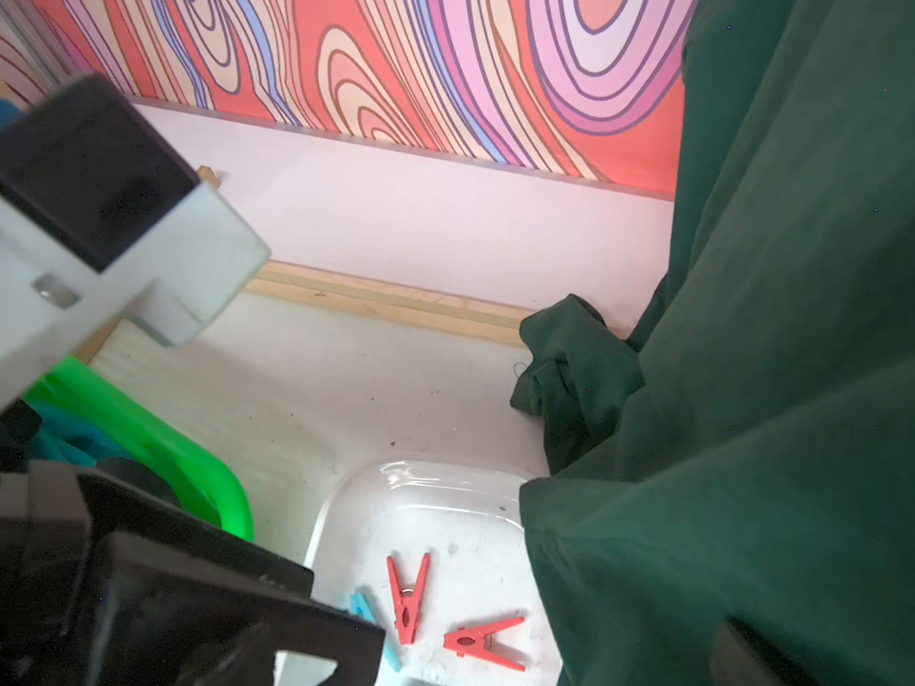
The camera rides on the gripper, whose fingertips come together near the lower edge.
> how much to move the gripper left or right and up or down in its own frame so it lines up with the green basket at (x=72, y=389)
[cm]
Left: 29.5 centimeters and down: 5.2 centimeters
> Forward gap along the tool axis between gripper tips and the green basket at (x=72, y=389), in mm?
213 millimeters
